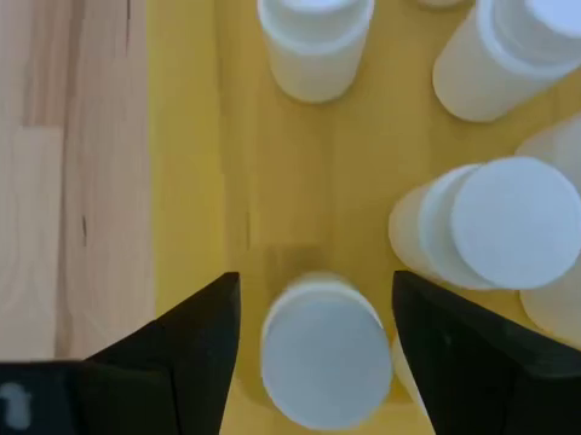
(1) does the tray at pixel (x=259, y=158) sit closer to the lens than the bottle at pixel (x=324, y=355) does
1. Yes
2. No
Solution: 2
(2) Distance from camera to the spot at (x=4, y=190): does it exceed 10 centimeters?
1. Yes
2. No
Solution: 1
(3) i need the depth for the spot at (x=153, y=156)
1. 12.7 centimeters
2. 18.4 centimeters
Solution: 2
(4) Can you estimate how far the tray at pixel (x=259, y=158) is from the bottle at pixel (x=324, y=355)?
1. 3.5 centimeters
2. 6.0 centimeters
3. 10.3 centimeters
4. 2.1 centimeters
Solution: 3
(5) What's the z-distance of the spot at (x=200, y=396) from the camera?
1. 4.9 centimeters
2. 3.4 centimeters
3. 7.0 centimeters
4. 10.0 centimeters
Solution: 3
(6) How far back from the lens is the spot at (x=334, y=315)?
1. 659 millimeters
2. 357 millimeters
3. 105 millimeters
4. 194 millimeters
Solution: 3
